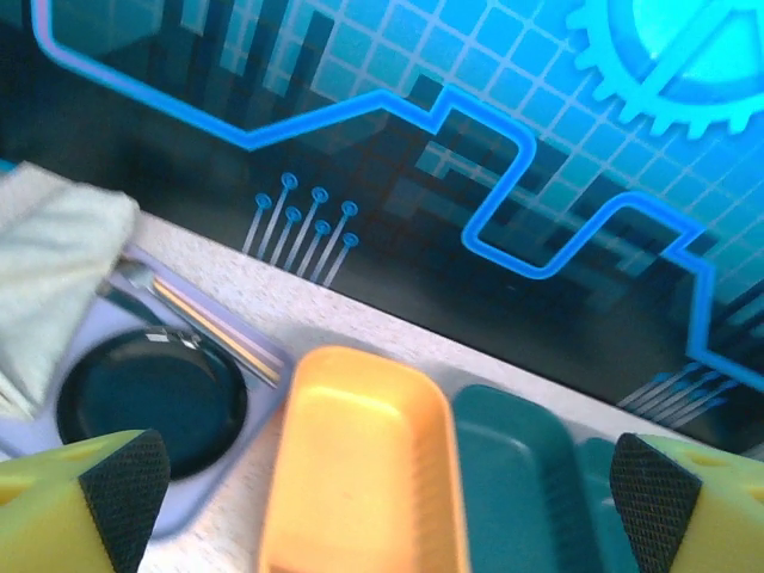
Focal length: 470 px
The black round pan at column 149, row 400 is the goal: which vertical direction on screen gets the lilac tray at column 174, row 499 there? up
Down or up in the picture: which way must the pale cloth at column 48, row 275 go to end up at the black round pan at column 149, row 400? down
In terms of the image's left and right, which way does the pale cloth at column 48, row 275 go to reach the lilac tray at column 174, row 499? right
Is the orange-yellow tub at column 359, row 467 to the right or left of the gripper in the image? left
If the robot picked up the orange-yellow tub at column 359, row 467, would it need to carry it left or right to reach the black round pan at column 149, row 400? left
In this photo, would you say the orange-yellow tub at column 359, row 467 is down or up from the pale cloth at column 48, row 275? down
